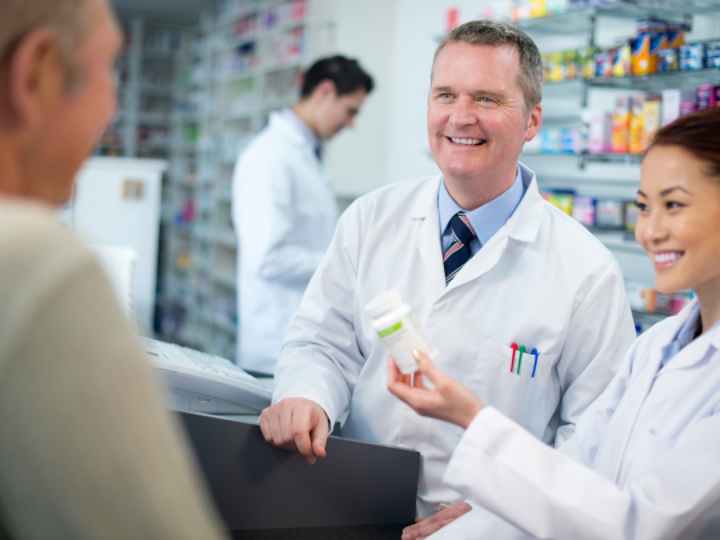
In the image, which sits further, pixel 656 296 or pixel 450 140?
pixel 656 296

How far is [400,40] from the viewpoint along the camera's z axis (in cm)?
477

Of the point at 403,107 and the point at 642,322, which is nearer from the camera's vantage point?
the point at 642,322

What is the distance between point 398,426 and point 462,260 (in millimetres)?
433

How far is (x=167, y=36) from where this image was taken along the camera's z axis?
927cm

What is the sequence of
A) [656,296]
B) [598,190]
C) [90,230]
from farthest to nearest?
[90,230] > [598,190] > [656,296]

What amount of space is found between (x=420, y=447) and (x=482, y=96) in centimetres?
86

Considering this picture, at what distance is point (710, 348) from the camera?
3.76 ft

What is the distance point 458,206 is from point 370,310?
26.7 inches

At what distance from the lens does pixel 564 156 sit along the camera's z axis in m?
3.47

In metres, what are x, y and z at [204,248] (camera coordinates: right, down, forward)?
(-1.78, -0.24, 7.58)

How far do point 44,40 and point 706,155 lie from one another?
3.32ft

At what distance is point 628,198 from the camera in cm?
307

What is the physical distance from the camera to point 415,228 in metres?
1.72

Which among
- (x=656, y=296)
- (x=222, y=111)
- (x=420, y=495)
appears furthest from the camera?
(x=222, y=111)

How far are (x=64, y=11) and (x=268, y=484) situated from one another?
971mm

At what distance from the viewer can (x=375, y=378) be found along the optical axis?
164 centimetres

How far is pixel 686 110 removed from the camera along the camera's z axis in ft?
8.24

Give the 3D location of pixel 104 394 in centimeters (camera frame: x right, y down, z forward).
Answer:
(-18, 9, 47)

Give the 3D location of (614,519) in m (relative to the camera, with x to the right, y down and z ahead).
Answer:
(0.40, 0.39, 1.04)

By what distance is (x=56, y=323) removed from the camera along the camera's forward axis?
1.46ft

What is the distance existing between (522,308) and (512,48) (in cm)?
64

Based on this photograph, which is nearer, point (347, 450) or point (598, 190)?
point (347, 450)
